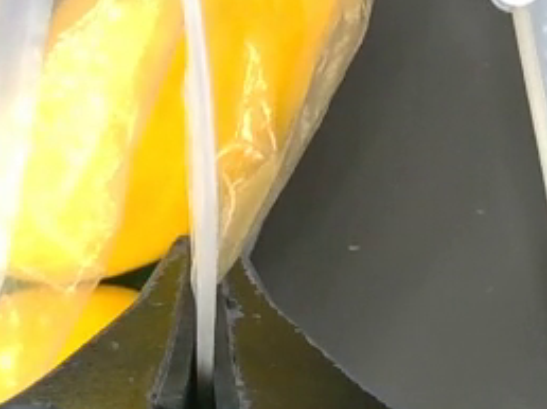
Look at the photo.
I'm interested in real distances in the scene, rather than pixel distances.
Going straight from point [369, 81] to point [475, 346] covers ten centimetres.
In this image, the depth of point [418, 51] is roughly thirty centimetres.
Between point [446, 208] and point [528, 13], the one closer to the camera is point [528, 13].
The image puts point [378, 58] at a depth of thirty-one centimetres.
